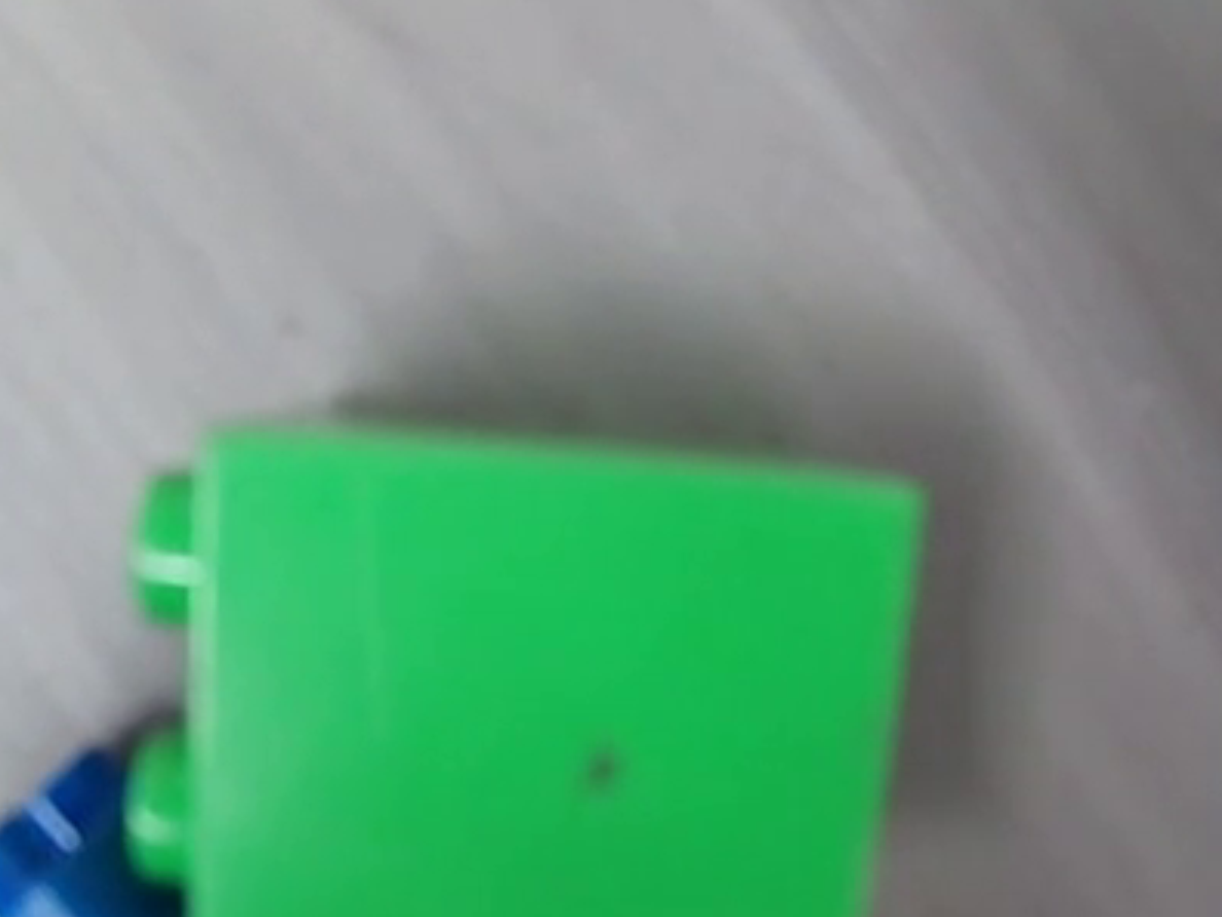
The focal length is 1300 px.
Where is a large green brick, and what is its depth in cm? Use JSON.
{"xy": [541, 717], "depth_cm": 6.7}
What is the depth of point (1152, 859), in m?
0.105
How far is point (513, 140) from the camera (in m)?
0.091
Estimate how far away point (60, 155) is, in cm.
9.0
